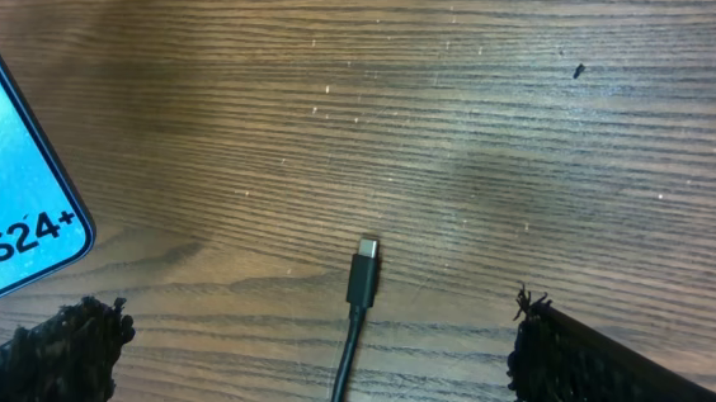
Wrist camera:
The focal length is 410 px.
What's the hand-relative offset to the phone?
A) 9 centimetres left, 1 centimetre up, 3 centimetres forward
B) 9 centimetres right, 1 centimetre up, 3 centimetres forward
A) 9 centimetres left, 1 centimetre up, 3 centimetres forward
